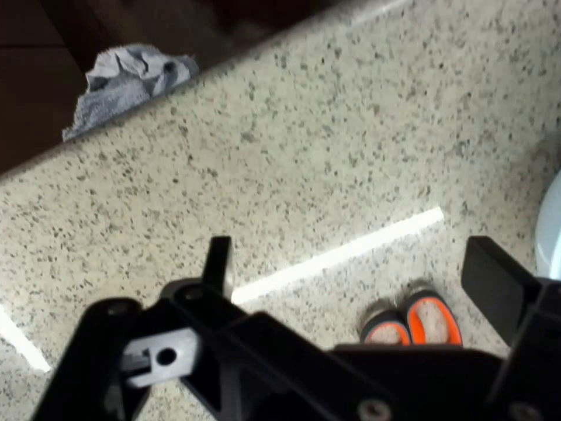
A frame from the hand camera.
- I want to know how far the point at (302, 316) is from the camera.
- 0.326 m
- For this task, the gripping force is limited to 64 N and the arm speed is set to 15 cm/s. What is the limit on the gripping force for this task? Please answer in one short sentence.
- The gripping force is limited to 64 N.
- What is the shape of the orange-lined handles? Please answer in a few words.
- Rounded, oval loops
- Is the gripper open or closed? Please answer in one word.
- Open
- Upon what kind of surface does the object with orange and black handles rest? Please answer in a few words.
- A pale, speckled countertop
